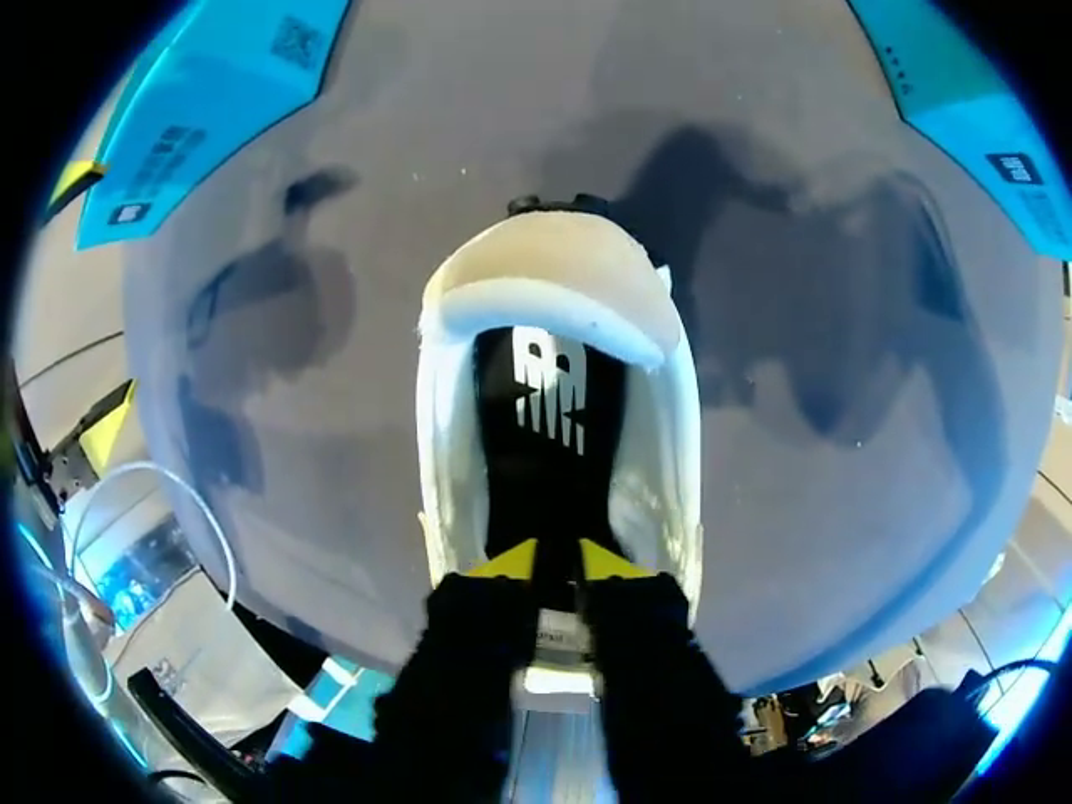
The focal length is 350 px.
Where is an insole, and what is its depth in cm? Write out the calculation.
Position in the image: (548, 392)
Opposite edges: (488, 468), (612, 468)
Size in the image = 612 - 488 = 124 px
Actual size ~ 5.1 cm
Depth = focal length * actual size / size in the image = 350 * 5.1 / 124 = 14.4 cm
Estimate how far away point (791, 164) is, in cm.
12.3
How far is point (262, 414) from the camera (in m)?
0.212
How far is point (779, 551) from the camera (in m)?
0.208
